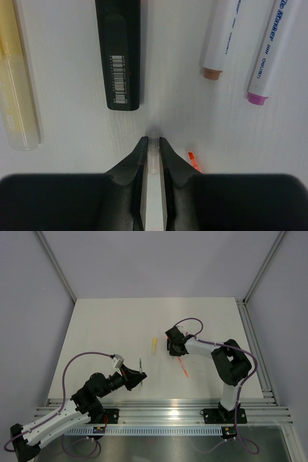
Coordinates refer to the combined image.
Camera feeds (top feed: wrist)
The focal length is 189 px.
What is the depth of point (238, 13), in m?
0.114
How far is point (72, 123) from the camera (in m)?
0.155
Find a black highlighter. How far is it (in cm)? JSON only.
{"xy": [121, 53], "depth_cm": 11.9}
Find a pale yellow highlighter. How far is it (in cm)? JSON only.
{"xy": [17, 86], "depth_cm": 14.0}
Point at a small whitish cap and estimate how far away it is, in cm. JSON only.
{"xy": [153, 161], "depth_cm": 15.8}
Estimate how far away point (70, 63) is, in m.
0.138
